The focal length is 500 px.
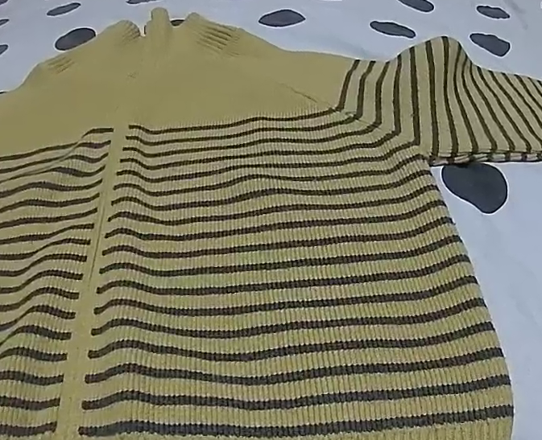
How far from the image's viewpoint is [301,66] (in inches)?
20.30

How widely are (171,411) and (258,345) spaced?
2.57 inches

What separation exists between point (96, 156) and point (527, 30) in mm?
652

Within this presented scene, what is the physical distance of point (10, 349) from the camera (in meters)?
0.274

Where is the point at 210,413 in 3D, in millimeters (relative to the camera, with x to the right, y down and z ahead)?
(-33, 103, 249)

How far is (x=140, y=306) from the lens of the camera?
30.2 centimetres

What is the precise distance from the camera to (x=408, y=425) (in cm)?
24.1

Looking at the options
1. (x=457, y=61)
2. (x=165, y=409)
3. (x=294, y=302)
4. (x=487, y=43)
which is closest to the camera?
(x=165, y=409)

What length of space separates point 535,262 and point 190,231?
257mm

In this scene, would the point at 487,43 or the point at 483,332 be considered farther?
the point at 487,43

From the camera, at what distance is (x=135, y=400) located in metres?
0.250

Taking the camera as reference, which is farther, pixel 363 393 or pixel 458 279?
pixel 458 279

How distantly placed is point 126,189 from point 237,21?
0.361 metres

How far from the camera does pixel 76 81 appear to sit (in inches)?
20.65

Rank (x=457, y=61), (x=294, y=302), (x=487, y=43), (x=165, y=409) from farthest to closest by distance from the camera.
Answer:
(x=487, y=43) → (x=457, y=61) → (x=294, y=302) → (x=165, y=409)

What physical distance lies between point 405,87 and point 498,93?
121 mm

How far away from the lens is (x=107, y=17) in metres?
0.697

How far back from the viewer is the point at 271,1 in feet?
2.303

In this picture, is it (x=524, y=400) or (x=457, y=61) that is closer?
(x=524, y=400)

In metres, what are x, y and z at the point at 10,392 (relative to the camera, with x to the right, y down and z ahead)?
(-0.156, 0.097, 0.252)

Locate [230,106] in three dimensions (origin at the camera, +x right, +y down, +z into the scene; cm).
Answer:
(-3.8, -11.1, 47.2)

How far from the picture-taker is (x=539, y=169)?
1.362 feet

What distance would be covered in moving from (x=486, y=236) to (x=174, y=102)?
0.317m
